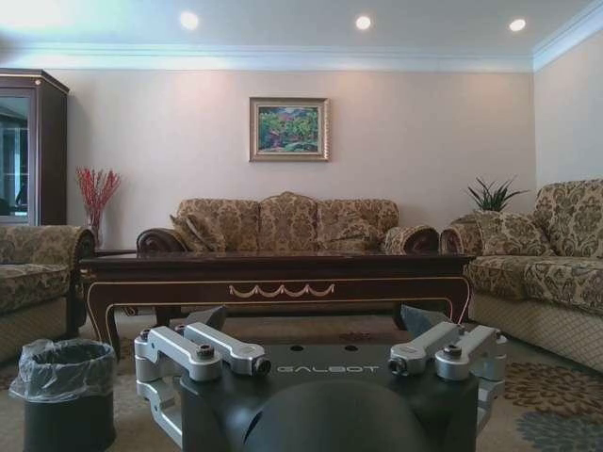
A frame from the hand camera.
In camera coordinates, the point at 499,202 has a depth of 11.3 ft.
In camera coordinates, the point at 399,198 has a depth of 12.2 ft.
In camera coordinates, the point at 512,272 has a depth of 6.2 ft.
